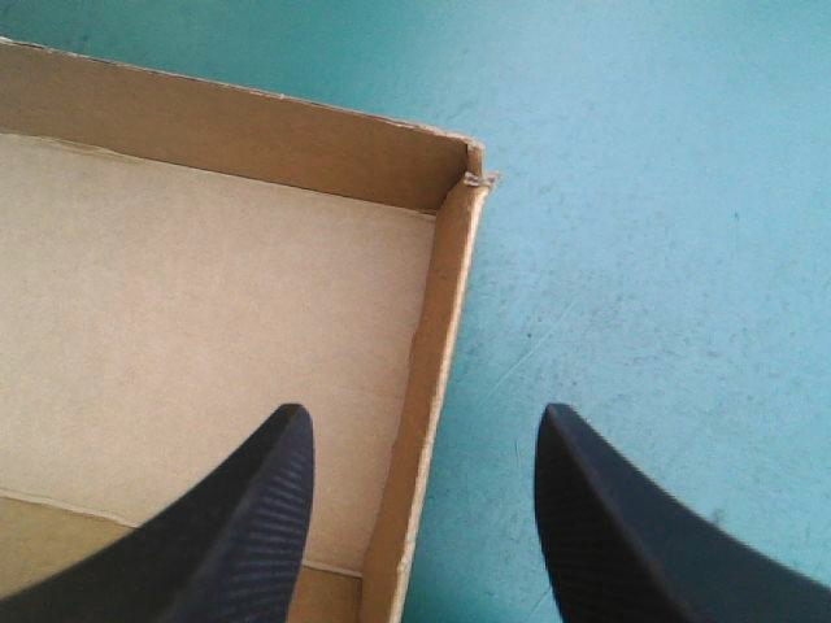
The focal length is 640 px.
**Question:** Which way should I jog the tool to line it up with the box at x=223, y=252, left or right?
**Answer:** Left

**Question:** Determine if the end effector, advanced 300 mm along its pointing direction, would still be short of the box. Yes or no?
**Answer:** No

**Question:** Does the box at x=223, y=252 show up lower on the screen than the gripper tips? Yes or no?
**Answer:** No

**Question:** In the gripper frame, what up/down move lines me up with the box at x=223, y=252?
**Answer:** Down by 23 mm

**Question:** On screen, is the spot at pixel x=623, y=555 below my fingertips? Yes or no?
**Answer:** Yes

